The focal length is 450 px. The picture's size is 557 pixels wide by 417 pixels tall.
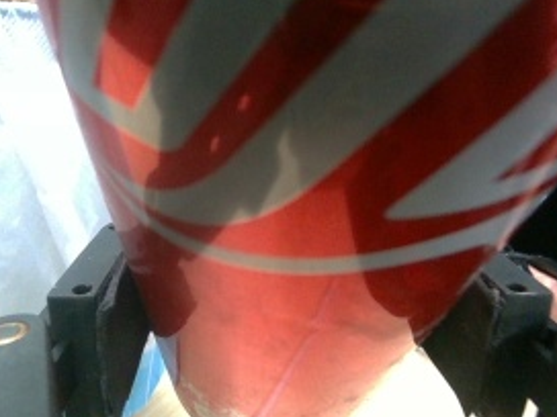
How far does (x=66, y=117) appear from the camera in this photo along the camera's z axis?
148mm

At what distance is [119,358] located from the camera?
0.245 feet

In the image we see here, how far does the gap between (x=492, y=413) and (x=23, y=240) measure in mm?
150

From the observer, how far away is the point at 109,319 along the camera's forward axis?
0.069 meters

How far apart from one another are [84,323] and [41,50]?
32.0cm

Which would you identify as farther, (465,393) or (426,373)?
(426,373)

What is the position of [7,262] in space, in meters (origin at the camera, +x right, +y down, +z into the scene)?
(-0.097, 0.019, 0.150)

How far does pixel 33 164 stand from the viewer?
0.145 m

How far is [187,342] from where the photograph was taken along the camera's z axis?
7.3 cm

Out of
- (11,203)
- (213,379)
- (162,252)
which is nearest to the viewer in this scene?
(162,252)

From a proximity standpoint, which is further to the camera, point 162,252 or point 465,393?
point 465,393

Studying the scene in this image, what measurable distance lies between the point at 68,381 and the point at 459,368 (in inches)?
2.71

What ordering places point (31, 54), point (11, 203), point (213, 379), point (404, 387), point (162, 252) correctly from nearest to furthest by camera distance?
point (162, 252) < point (213, 379) < point (11, 203) < point (31, 54) < point (404, 387)

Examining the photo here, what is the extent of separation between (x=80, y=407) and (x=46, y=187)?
104 millimetres

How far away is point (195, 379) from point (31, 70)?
1.061 ft

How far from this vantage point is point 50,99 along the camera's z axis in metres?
0.144

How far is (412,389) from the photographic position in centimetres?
41.6

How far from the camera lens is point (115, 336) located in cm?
7.2

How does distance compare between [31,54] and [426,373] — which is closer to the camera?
[31,54]

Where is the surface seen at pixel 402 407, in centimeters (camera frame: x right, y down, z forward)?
(10.7, 17.4, 39.4)

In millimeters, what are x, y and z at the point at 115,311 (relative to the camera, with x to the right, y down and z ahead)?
(-27, 17, 72)

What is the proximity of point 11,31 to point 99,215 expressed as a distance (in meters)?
0.223

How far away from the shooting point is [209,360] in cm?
7.3
